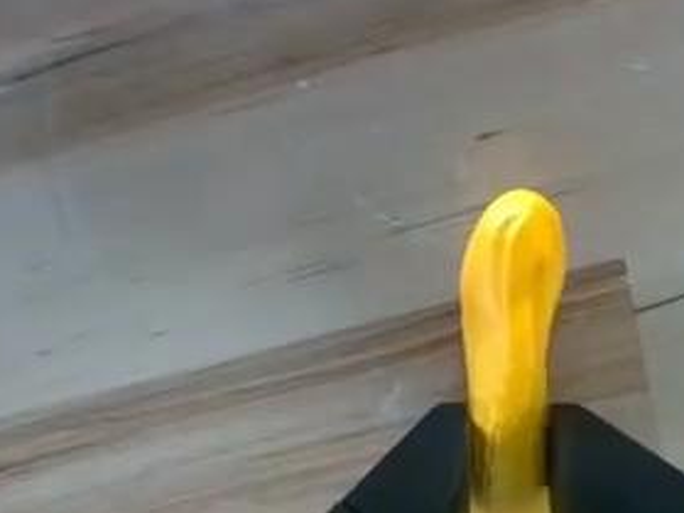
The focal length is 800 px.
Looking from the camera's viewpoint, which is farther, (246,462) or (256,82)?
(246,462)

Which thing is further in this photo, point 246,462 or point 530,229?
point 246,462

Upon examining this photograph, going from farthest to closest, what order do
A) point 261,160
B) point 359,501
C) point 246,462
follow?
point 246,462 → point 261,160 → point 359,501

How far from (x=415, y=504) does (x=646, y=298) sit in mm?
44

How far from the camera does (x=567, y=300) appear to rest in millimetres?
99

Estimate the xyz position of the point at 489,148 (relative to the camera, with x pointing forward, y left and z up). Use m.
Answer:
(0.091, -0.017, 0.012)

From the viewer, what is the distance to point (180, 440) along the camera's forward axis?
11.6cm

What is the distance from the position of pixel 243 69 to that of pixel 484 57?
1.03 inches

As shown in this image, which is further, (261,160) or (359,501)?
(261,160)

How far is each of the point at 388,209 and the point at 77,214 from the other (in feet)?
0.12

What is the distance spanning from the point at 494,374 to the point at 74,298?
5.4cm

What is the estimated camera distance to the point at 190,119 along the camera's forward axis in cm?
9.3

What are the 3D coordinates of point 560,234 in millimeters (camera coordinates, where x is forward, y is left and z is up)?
(94, -26, 3)

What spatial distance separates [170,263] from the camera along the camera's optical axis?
0.10m

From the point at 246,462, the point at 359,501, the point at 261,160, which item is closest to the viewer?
the point at 359,501

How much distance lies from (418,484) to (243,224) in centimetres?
3.9

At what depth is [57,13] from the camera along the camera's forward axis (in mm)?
89

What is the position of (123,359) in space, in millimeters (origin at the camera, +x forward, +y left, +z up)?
(110, 29, -14)

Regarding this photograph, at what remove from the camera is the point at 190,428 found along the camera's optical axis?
0.12m

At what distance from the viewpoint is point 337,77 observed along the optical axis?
0.292 feet

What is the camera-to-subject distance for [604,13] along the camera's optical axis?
8.2cm

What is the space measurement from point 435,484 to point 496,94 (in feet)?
0.14

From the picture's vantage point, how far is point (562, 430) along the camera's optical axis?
93 mm
